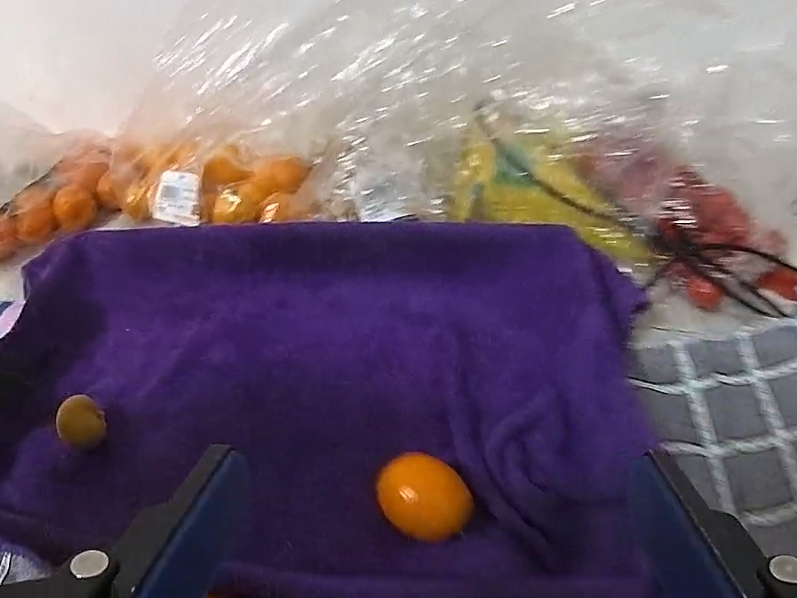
**Question:** Jaw opening for the orange at (426,498)? No need to be exact. Reply in plain English.
**Answer:** The orange at (426,498) is roughly 0.04 m across.

**Question:** Distance, the purple towel at (327,349) to the orange at (426,498)? No need to be exact. Reply in plain English.
**Answer:** Taking depth into account, the purple towel at (327,349) and the orange at (426,498) are 0.11 m apart.

**Question:** Which one is more in the foreground, the purple towel at (327,349) or the orange at (426,498)? Reply in plain English.
**Answer:** Looking at the purple towel at (327,349) and the orange at (426,498), what sits nearer the lens is the orange.

